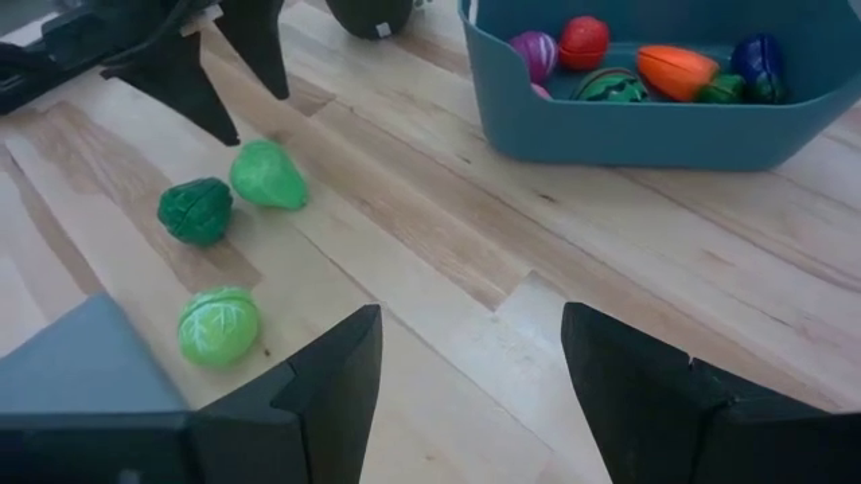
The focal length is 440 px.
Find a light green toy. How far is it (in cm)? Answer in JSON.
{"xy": [219, 320], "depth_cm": 26.6}
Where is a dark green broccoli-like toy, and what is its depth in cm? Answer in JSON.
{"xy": [195, 203], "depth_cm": 32.2}
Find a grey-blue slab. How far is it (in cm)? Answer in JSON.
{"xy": [85, 370], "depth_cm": 28.4}
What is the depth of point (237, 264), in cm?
33.7
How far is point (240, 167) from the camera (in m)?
0.335
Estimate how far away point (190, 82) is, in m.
0.264
